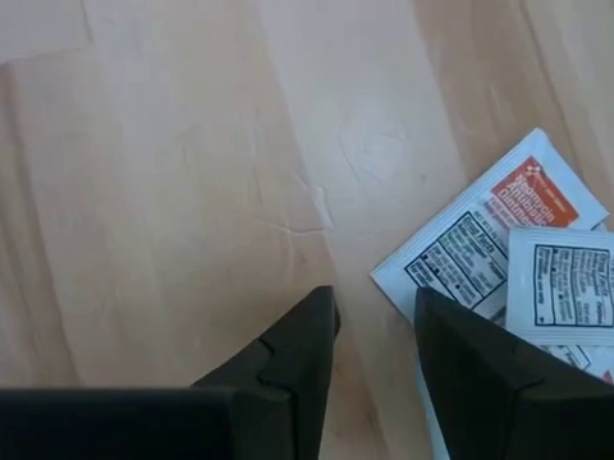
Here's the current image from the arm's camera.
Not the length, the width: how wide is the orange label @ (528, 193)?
Close to 1.9 centimetres.
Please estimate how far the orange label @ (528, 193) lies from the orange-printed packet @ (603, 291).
approx 3.5 centimetres
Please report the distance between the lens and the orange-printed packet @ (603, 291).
11.7 centimetres.
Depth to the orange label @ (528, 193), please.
Close to 11.6 centimetres.
